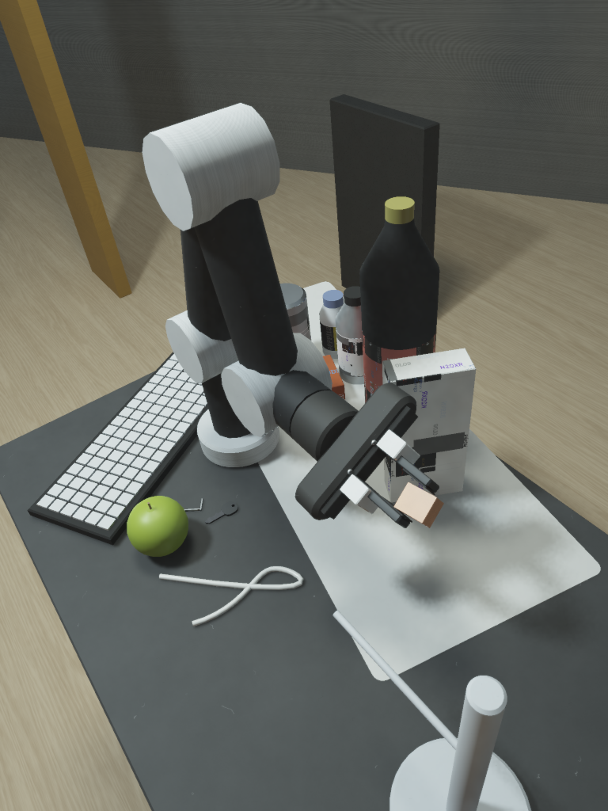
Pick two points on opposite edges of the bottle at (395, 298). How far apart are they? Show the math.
Real size ~ 8.4 cm
Opposite edges: (361, 300), (438, 297)
Size in the image = sqrt((438 - 361)**2 + (300 - 297)**2) = 77 px
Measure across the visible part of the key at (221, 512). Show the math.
Real size ~ 4.0 cm
Opposite edges: (206, 520), (236, 505)
Size in the image = sqrt((236 - 206)**2 + (520 - 505)**2) = 34 px
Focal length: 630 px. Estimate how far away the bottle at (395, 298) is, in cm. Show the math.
Depth = focal length * real size / size in the image = 630 * 8.4 / 77 = 68.7 cm
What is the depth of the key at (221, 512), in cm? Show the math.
Depth = focal length * real size / size in the image = 630 * 4.0 / 34 = 74.1 cm
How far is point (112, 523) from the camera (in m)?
0.75
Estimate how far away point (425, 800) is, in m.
0.51
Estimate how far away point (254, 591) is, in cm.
68.6
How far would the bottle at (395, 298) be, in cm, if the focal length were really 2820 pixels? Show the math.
Depth = focal length * real size / size in the image = 2820 * 8.4 / 77 = 307.6 cm
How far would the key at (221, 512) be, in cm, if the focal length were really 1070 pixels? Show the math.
Depth = focal length * real size / size in the image = 1070 * 4.0 / 34 = 125.9 cm
